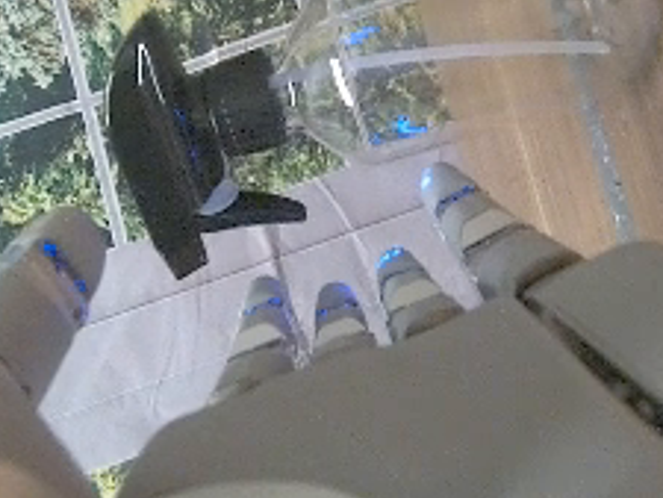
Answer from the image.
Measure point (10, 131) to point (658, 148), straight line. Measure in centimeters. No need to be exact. I'd say 50 centimetres.
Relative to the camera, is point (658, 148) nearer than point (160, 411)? Yes
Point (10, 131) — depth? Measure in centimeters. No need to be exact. Depth: 54 centimetres.
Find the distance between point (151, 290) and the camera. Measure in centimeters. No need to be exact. Maybe 53 centimetres.
